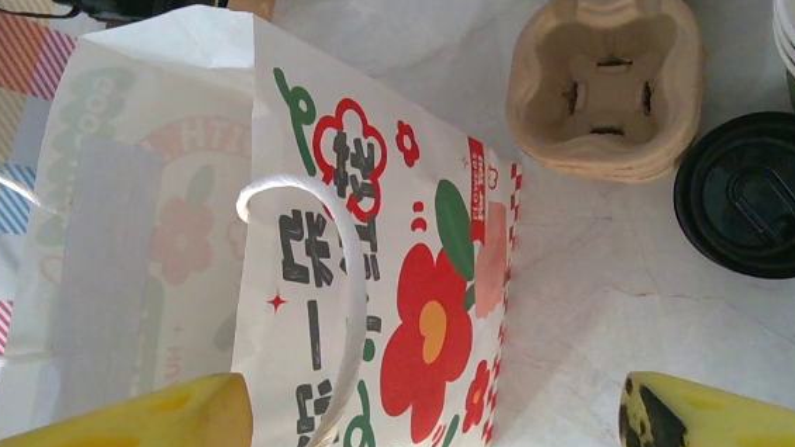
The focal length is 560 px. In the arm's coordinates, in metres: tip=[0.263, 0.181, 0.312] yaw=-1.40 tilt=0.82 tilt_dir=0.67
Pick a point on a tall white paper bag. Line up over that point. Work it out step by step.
Tall white paper bag: at (265, 277)
Spot straight below the gripper: (653, 344)
Error right in the image ≈ -0.083 m
Error up in the image ≈ 0.029 m
Image right, in the arm's axes = (cos(yaw), sin(yaw)) = (cos(-1.40), sin(-1.40)) = (0.170, -0.985)
Image up, in the arm's axes = (-sin(yaw), cos(yaw)) = (0.985, 0.170)
Move = error right × image right + error up × image up = -0.083 × (0.170, -0.985) + 0.029 × (0.985, 0.170) = (0.014, 0.087) m
New position = tip + move = (0.263, 0.181) + (0.014, 0.087) = (0.277, 0.268) m
Length of the move = √(0.014² + 0.087²) = 0.088 m
Lined up to begin with (within 0.02 m)? 0.088 ≥ 0.02, so no
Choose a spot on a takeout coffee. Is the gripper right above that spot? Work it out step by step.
Takeout coffee: at (770, 212)
Spot straight below the gripper: (653, 344)
Error right in the image ≈ 0.072 m
Error up in the image ≈ 0.072 m
Image right, in the arm's axes = (cos(yaw), sin(yaw)) = (cos(-1.40), sin(-1.40)) = (0.170, -0.985)
Image up, in the arm's axes = (-sin(yaw), cos(yaw)) = (0.985, 0.170)
Move = error right × image right + error up × image up = 0.072 × (0.170, -0.985) + 0.072 × (0.985, 0.170) = (0.083, -0.059) m
New position = tip + move = (0.263, 0.181) + (0.083, -0.059) = (0.346, 0.122) m
Length of the move = √(0.083² + (-0.059)²) = 0.102 m
Lined up (within 0.02 m)? 0.102 ≥ 0.02, so no
